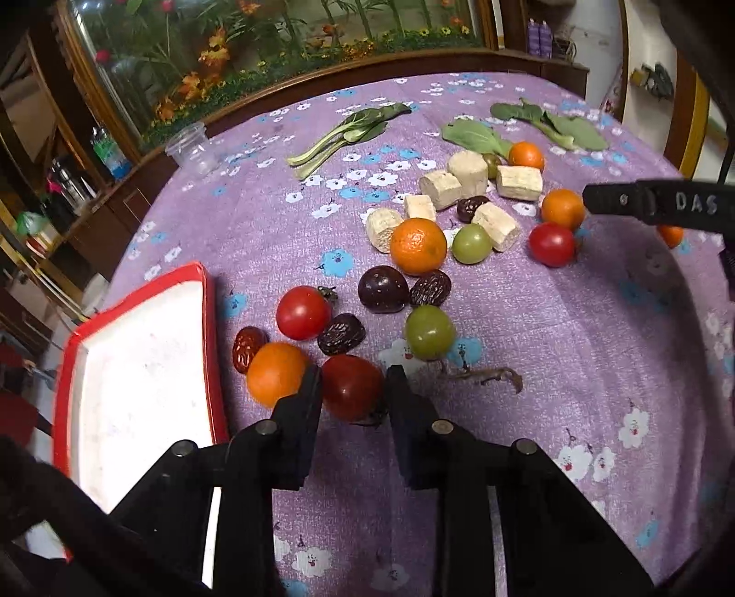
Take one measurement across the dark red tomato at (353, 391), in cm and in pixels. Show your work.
Real size ≈ 3.1 cm
Edges: (353, 355), (353, 424)
Size in pixels = 424 − 355 = 69 px
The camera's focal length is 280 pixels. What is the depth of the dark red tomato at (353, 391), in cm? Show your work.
Depth = focal length × real size ÷ size in pixels = 280 × 3.1 ÷ 69 = 12.6 cm
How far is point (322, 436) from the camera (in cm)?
13.5
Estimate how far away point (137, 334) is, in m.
0.204
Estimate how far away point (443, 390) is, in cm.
13.5
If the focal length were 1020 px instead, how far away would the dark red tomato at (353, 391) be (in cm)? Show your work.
Depth = focal length × real size ÷ size in pixels = 1020 × 3.1 ÷ 69 = 45.8 cm
